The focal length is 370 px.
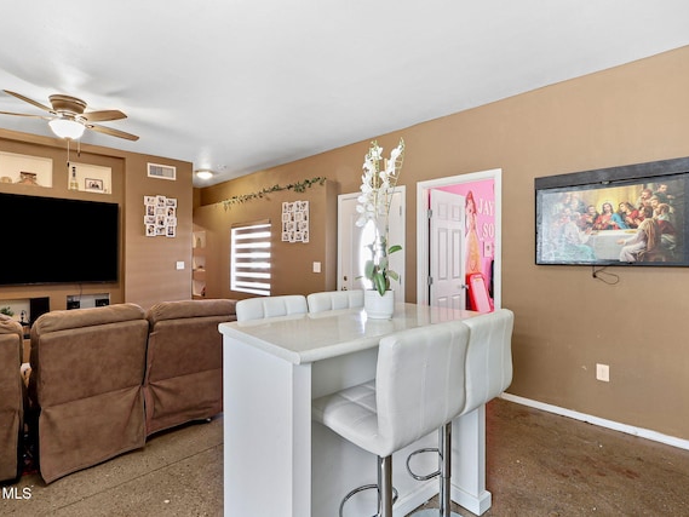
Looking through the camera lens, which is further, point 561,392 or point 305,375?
point 561,392

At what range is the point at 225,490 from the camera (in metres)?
1.61

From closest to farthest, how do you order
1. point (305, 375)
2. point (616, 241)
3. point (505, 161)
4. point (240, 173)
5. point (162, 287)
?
point (305, 375)
point (616, 241)
point (505, 161)
point (162, 287)
point (240, 173)

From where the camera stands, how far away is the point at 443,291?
402 cm

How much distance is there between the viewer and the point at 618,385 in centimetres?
278

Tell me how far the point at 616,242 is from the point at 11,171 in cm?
631

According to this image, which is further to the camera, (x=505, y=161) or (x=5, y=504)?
(x=505, y=161)

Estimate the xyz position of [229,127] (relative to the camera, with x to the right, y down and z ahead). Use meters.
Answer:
(-1.30, -1.47, 4.10)

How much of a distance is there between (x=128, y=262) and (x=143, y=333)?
10.4 ft

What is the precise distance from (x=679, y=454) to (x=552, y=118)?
256 centimetres

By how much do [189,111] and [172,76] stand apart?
2.48 ft

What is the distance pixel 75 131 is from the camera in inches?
127

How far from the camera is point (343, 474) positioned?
5.32 feet

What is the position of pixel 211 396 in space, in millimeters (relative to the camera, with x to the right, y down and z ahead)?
(-986, 1018, 2677)

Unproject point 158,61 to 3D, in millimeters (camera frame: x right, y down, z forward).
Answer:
(-1367, -1444, 2645)

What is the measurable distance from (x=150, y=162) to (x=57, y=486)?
14.2ft

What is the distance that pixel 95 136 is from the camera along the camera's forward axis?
4389 millimetres

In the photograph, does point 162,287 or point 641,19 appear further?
point 162,287

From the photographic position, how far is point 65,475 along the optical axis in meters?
2.03

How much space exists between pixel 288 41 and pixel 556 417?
3455mm

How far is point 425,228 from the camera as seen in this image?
3.91 meters

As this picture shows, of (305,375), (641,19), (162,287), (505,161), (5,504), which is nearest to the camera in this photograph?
(305,375)

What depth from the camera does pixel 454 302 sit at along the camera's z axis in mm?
4151
